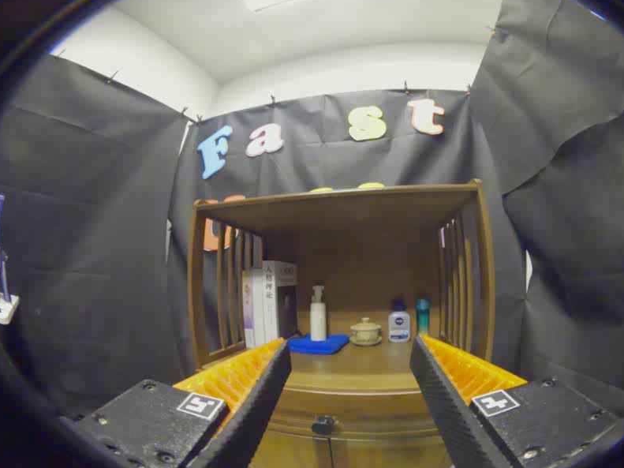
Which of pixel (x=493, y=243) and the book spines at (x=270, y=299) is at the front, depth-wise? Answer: book spines at (x=270, y=299)
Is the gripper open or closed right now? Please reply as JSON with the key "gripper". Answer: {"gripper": "open"}
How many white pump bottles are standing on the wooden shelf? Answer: There is one white pump bottle on the shelf.
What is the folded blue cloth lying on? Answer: The wooden shelf
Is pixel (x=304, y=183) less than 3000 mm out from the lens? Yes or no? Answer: yes
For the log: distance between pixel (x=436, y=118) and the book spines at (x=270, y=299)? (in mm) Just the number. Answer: 1423
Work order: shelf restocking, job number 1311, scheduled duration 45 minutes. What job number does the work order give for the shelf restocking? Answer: Job number 1311
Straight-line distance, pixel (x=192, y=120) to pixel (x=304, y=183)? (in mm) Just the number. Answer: 1079
